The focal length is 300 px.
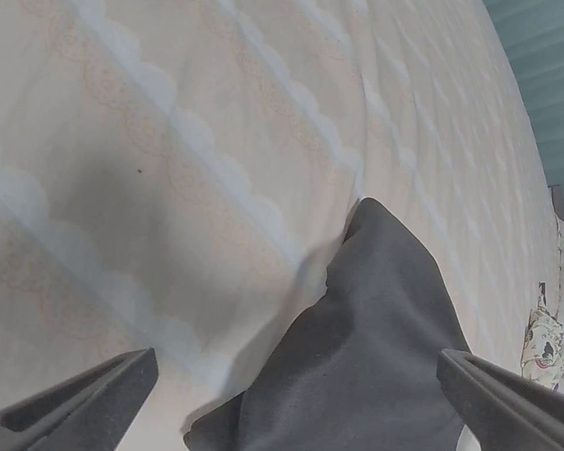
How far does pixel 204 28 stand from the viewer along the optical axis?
5.72 inches

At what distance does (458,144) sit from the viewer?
1.140 feet

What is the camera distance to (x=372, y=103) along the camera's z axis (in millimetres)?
231

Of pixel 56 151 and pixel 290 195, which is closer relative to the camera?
pixel 56 151

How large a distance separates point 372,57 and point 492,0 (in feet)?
4.57

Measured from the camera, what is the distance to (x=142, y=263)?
0.12 metres

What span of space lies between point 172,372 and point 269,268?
0.07 meters

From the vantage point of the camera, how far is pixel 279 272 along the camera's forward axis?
16.4 centimetres

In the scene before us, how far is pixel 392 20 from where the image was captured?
0.28 meters

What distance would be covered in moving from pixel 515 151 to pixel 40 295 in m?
0.89

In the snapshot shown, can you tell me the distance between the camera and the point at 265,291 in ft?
0.52

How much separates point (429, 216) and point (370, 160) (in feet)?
0.34

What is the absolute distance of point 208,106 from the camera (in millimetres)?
145

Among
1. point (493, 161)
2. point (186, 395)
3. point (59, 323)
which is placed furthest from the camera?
point (493, 161)

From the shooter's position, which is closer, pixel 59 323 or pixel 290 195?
pixel 59 323

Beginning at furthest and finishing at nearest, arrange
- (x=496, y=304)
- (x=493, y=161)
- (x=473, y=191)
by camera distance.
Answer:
1. (x=493, y=161)
2. (x=496, y=304)
3. (x=473, y=191)

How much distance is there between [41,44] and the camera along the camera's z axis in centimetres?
9.6

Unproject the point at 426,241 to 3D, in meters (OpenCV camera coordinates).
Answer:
(0.136, 0.016, 0.269)

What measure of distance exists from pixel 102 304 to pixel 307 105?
16.0 cm

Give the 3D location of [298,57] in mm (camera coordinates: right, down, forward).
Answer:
(11, -112, 186)

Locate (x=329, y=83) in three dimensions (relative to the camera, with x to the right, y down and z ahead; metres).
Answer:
(0.034, -0.101, 0.201)

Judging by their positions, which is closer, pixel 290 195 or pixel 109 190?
pixel 109 190

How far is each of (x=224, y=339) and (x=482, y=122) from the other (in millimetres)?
527
